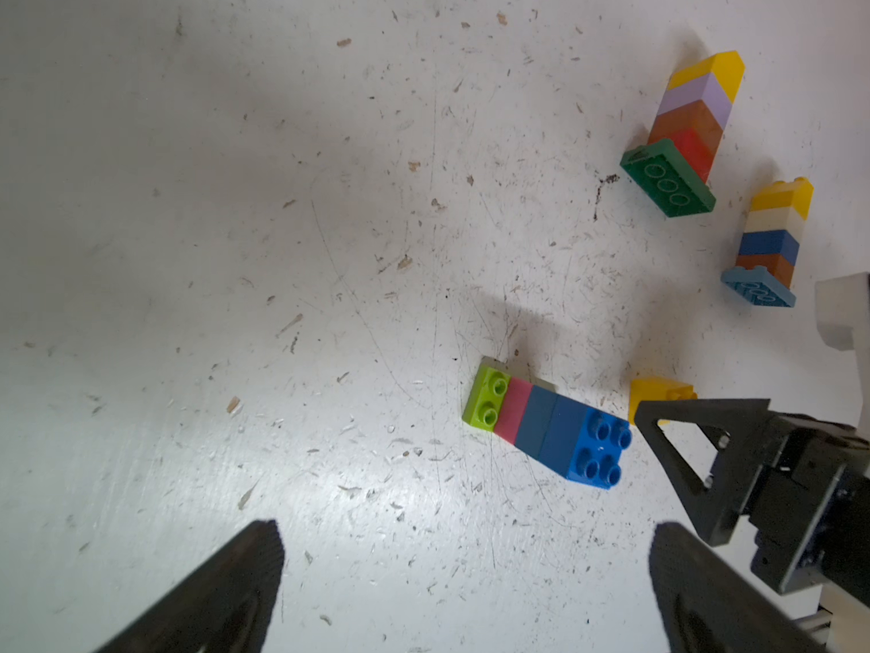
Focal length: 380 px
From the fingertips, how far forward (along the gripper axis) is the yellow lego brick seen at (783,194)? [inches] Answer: approx. 10.7 inches
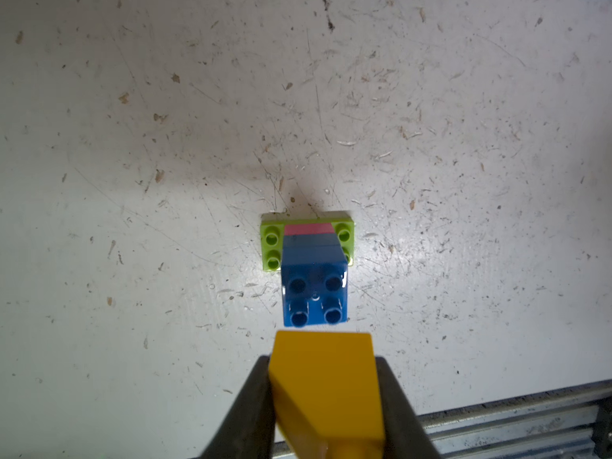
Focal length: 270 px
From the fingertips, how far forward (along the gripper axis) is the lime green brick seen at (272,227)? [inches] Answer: approx. 3.6 inches
